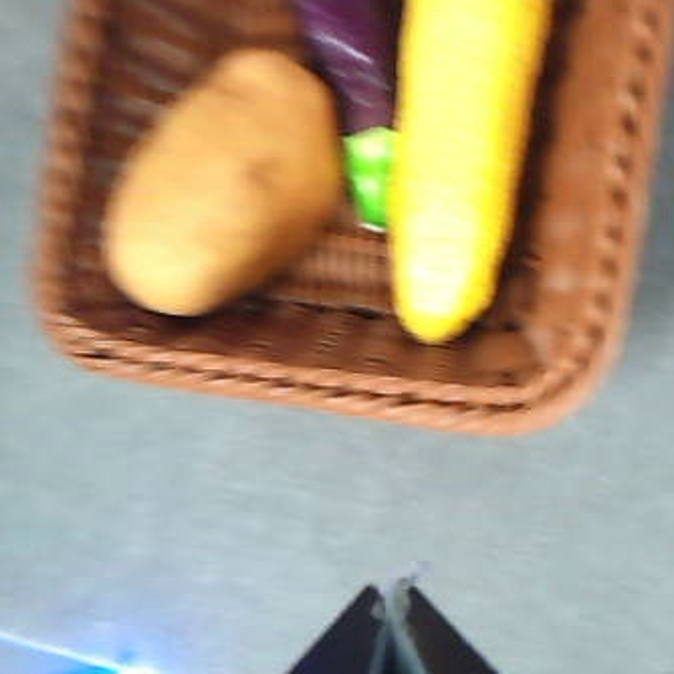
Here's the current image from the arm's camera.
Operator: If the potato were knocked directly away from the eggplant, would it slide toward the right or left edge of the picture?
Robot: Left.
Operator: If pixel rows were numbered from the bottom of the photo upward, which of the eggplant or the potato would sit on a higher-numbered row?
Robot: The eggplant.
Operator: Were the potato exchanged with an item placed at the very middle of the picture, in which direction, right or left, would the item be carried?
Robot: Left.
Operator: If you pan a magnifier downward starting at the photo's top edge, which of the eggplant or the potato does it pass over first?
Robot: The eggplant.
